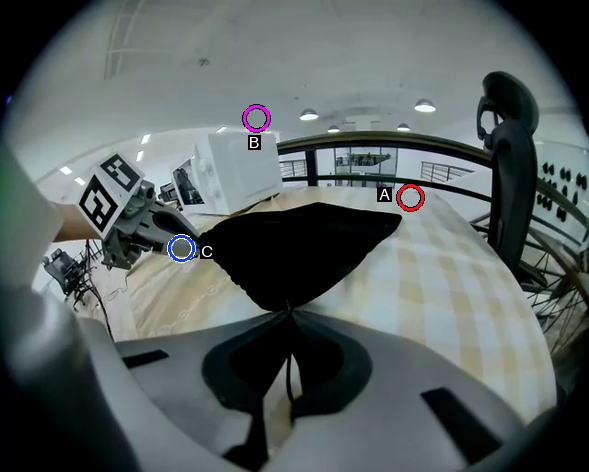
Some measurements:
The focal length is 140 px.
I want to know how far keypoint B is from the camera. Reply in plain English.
The distance between the lens and keypoint B is 327.2 cm.
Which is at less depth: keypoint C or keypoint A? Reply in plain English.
In the depth comparison of keypoint C and keypoint A, the closer one is keypoint C.
